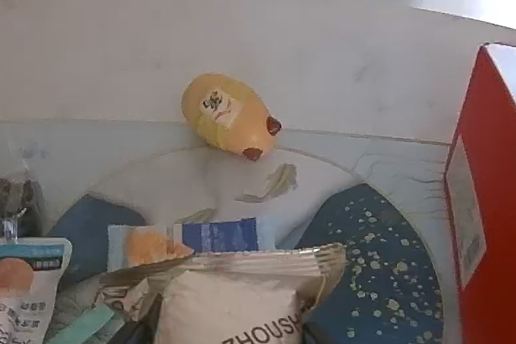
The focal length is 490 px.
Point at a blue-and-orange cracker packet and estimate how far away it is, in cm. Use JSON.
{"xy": [183, 239], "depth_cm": 27.8}
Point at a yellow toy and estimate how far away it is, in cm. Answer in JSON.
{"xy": [229, 120], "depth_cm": 32.0}
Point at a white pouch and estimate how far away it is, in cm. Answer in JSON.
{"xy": [8, 302], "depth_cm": 24.9}
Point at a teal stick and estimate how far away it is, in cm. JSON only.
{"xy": [80, 328], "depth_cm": 24.7}
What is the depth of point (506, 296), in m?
0.196
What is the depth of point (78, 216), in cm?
31.5
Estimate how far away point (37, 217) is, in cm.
29.3
